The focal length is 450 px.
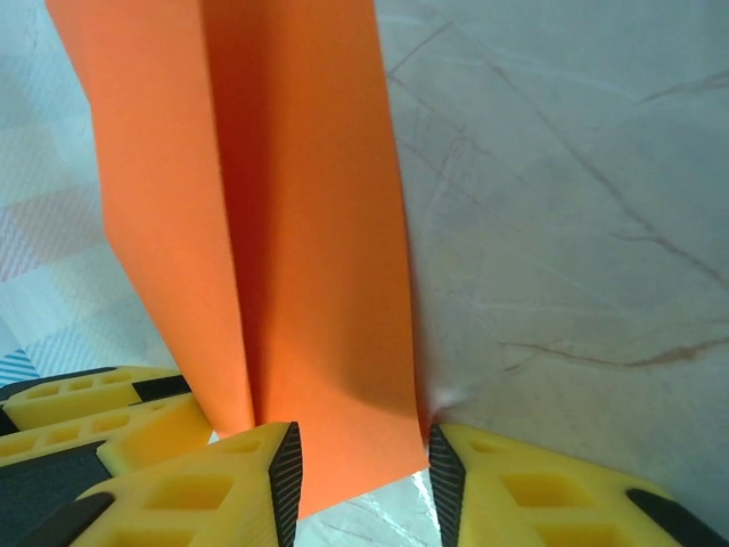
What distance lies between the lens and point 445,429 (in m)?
0.083

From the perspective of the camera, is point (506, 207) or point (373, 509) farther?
point (373, 509)

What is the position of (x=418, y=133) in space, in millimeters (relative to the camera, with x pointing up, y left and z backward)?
(20, -9, -64)

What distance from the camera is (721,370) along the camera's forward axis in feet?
0.172

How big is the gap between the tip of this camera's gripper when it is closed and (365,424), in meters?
0.012

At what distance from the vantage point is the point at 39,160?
7.11 inches

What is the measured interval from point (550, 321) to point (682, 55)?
0.035 metres

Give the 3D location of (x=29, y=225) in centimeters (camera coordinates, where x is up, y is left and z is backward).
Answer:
(2.8, 18.1, -24.3)

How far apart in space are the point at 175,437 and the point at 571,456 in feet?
0.383

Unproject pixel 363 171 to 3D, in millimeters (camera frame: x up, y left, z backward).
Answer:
(17, -1, -73)

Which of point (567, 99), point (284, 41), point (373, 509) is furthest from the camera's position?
point (373, 509)

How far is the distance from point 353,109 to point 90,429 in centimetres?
12.4

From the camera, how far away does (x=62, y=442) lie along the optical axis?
125mm

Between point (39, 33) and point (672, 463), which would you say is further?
point (39, 33)

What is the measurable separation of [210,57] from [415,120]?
0.147ft

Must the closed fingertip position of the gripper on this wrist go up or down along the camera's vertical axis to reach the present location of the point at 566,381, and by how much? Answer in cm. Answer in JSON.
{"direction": "up", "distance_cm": 1.9}

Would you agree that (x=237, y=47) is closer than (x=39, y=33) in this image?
Yes

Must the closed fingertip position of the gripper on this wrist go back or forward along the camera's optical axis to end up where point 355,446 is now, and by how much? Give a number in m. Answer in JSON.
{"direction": "forward", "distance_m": 0.019}

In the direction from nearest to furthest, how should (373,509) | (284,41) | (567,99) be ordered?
(567,99) < (284,41) < (373,509)

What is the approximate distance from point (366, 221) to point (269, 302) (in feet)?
0.129

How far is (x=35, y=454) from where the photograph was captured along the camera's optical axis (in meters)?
0.120

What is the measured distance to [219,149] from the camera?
0.093 meters

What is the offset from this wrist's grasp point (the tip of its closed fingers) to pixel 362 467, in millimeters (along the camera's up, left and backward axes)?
(-14, 1, -22)

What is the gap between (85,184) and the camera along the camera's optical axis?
158 mm

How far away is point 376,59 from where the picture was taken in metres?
0.063

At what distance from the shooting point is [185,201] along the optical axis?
10.8 centimetres

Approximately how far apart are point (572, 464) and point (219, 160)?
0.285ft
